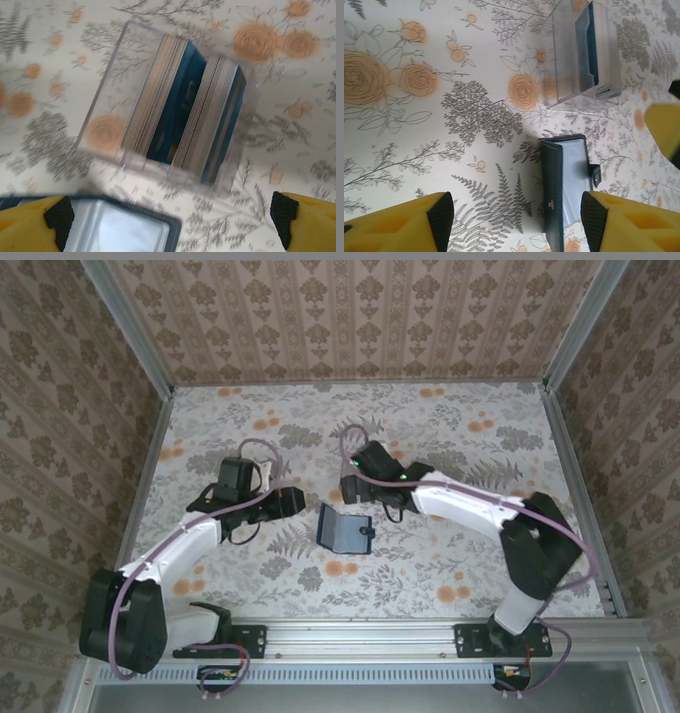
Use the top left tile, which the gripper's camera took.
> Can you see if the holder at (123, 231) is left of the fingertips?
Yes.
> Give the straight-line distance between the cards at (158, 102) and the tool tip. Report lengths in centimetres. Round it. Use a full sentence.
From the end effector fingertips to the cards at (158, 102) it is 7 centimetres.
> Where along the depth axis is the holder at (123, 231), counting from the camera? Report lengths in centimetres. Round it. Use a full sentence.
Measured from the camera, the holder at (123, 231) is 19 centimetres away.
